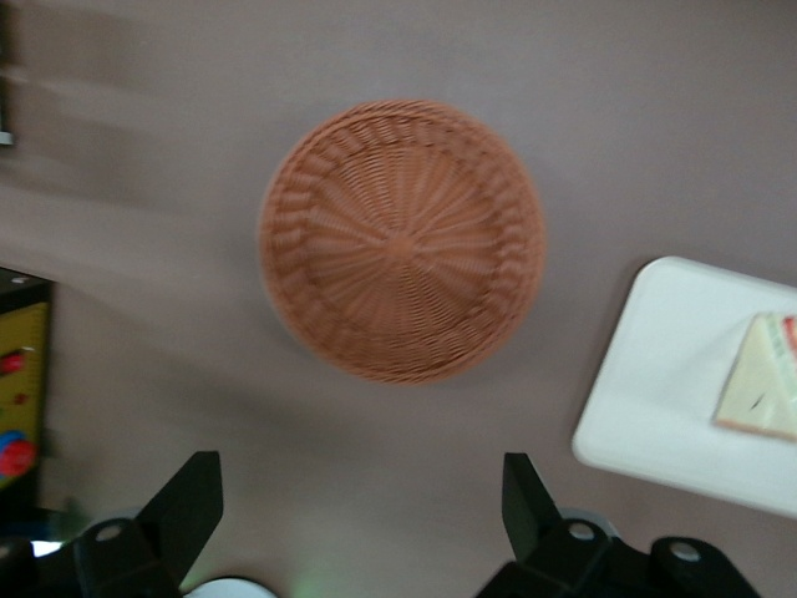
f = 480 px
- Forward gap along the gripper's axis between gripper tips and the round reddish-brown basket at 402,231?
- 39.1cm
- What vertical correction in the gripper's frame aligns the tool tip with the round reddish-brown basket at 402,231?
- up by 7.1cm
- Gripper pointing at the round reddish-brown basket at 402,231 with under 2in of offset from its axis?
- nope
